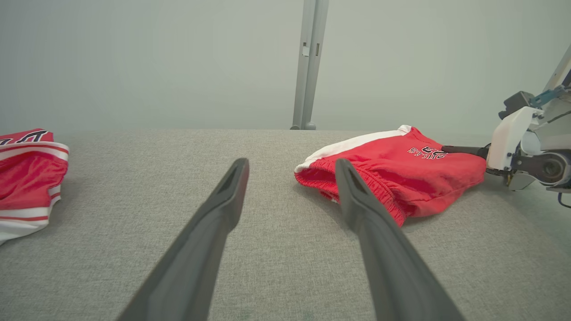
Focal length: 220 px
Query: What's the distance to the spot at pixel (381,223) from the camera position?
A: 15.4 centimetres
B: 33.0 centimetres
C: 7.2 centimetres
D: 3.4 centimetres
Result: C
Query: What's the distance to the spot at pixel (457,94) from the camera position?
A: 78.8 centimetres
B: 37.8 centimetres
Result: A
Query: What's the distance to the spot at pixel (461,26) from the camera position?
A: 14.1 centimetres
B: 66.6 centimetres
C: 30.7 centimetres
Result: B
Query: What's the distance to the spot at pixel (402,41) from the camera position?
A: 67.2 centimetres
B: 141.3 centimetres
Result: A
